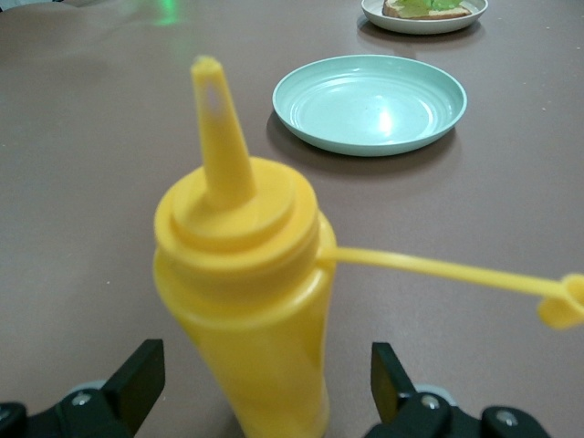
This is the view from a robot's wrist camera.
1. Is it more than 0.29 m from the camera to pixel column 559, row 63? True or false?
True
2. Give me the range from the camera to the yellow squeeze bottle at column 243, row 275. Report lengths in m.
Around 0.069 m.
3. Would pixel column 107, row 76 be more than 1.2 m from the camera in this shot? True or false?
False
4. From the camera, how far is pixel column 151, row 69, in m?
Estimated at 0.513 m.
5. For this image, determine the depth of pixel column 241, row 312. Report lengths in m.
Close to 0.074 m.
